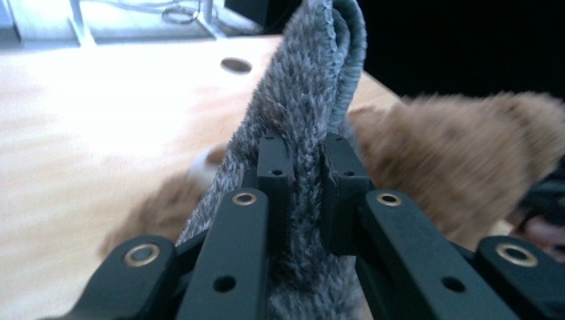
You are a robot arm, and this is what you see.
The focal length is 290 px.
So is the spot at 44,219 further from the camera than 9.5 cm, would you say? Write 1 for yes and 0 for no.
1
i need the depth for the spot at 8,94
30.1 cm.
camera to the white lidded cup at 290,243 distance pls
Not visible.
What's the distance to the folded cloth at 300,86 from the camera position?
10.2 cm.
